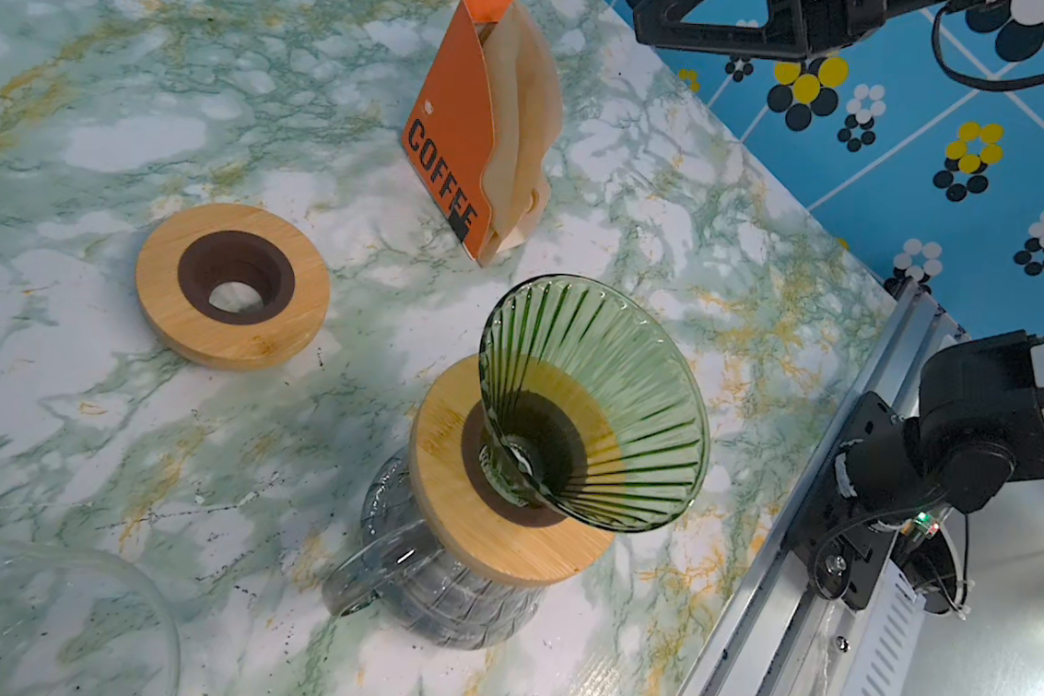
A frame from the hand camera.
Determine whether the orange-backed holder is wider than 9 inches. no
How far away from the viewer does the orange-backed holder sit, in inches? 15.8 inches.
